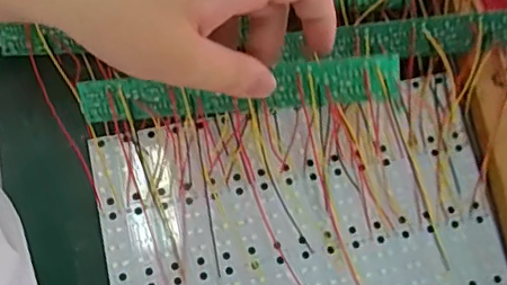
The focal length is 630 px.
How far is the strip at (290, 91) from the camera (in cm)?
34.5
